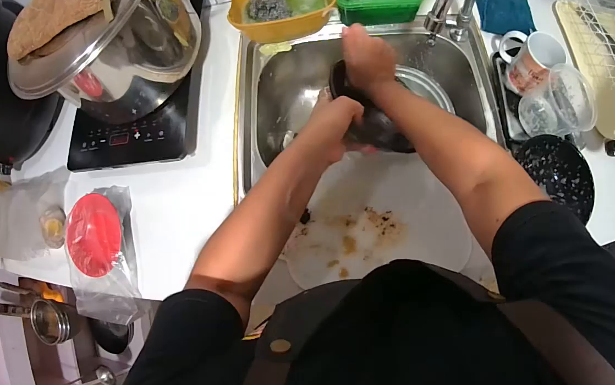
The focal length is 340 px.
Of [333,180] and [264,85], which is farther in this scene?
[264,85]

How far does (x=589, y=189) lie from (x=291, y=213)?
469mm

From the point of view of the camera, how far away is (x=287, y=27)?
570 mm

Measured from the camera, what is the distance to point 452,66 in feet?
1.889

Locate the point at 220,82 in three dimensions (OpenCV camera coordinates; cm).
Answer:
(-16.3, -19.5, 58.0)

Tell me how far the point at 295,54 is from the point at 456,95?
329mm

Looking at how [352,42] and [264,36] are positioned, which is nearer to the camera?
[352,42]

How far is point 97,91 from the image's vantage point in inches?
20.33

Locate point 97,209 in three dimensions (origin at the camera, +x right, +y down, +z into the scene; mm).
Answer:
(-375, 43, 517)

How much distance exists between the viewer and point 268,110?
0.664 m

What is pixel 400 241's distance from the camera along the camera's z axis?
1.598 feet

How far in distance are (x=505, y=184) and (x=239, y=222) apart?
0.907 ft

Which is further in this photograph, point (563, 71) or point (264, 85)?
point (264, 85)

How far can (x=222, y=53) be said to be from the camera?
1.941 ft

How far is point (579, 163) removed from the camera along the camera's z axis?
16.45 inches

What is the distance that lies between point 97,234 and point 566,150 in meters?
0.811

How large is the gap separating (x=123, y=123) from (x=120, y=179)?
103mm

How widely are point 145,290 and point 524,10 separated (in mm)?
913

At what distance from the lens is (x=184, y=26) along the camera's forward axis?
510mm

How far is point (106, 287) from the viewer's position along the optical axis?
51.6 cm

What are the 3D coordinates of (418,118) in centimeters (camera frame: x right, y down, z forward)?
(13.3, -8.7, 38.1)
